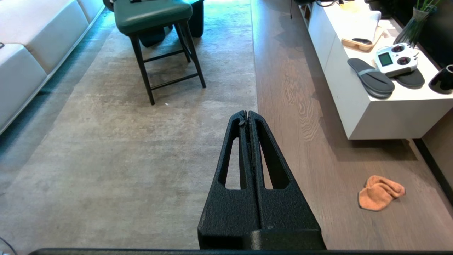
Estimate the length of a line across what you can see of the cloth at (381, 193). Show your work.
Actual size: about 18.6 cm
Edge pixels: (374, 211), (388, 178)
Size in pixels = sqrt((388 - 374)^2 + (211 - 178)^2) = 36 px
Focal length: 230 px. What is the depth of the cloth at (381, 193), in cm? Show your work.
Depth = focal length * actual size / size in pixels = 230 * 18.6 / 36 = 118.8 cm
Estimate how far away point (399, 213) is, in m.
1.084
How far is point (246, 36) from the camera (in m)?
2.133
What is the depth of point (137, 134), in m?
1.495
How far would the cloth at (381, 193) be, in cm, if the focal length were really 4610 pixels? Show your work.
Depth = focal length * actual size / size in pixels = 4610 * 18.6 / 36 = 2381.8 cm
